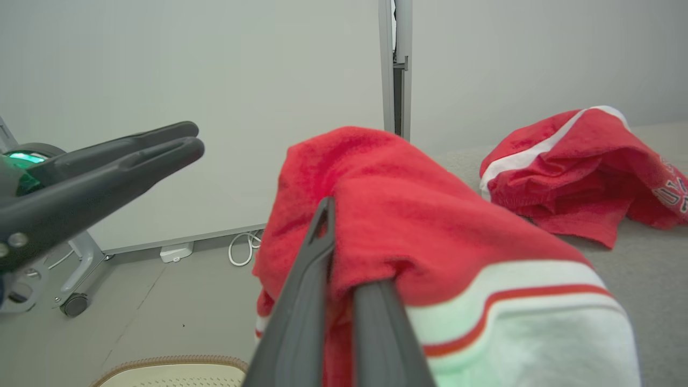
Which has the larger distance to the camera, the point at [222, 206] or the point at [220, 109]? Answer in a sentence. The point at [222, 206] is deeper.
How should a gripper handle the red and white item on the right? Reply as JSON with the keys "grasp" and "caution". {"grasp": "pinch a raised fold of the fabric", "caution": "lift slowly so it doesn't slip or snag"}
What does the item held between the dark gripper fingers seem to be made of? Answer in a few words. Soft fabric
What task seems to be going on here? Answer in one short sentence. A robot seems to be picking up clothes or cloth items, perhaps to put them away.
